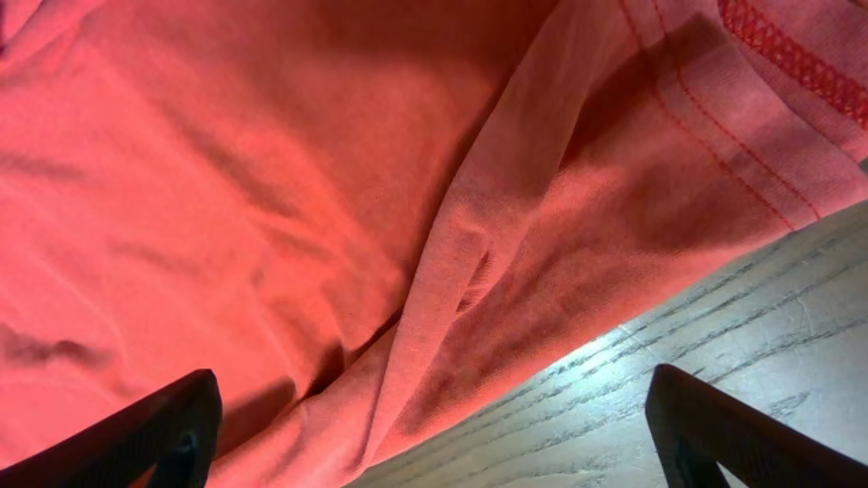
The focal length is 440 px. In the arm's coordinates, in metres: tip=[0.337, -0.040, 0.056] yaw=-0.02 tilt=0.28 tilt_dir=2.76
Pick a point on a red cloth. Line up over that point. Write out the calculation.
Red cloth: at (354, 197)
Where the gripper would land: (478, 285)
Error right in the picture ≈ -0.047 m
Error up in the picture ≈ 0.028 m
Picture right, in the arm's axes = (cos(yaw), sin(yaw)) = (cos(-0.02), sin(-0.02)) = (1.000, -0.020)
Picture up, in the arm's axes = (-sin(yaw), cos(yaw)) = (0.020, 1.000)
Move = error right * picture right + error up * picture up = -0.047 * (1.000, -0.020) + 0.028 * (0.020, 1.000) = (-0.046, 0.029) m
New position = tip + move = (0.337, -0.040) + (-0.046, 0.029) = (0.291, -0.011) m
Distance to move = sqrt((-0.046)^2 + 0.029^2) = 0.054 m
Already lined up (within 0.02 m)? 0.054 >= 0.02, so no
